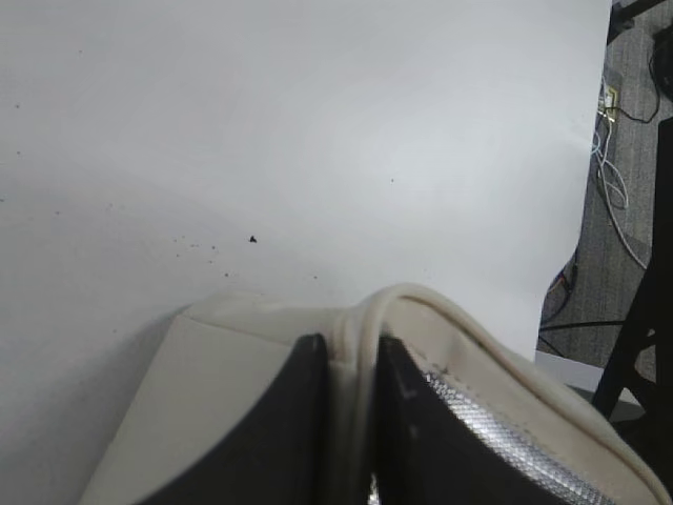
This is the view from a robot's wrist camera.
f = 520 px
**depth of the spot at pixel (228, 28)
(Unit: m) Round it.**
0.26 meters, roughly.

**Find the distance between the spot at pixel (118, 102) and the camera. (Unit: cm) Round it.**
Approximately 23 centimeters.

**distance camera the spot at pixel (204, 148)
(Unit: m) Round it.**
I'd estimate 0.24 meters.

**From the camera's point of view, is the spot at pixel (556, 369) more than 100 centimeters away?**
No.

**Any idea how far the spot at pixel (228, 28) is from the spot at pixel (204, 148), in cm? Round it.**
Close to 6 centimeters.

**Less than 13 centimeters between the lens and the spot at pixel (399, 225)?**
No.

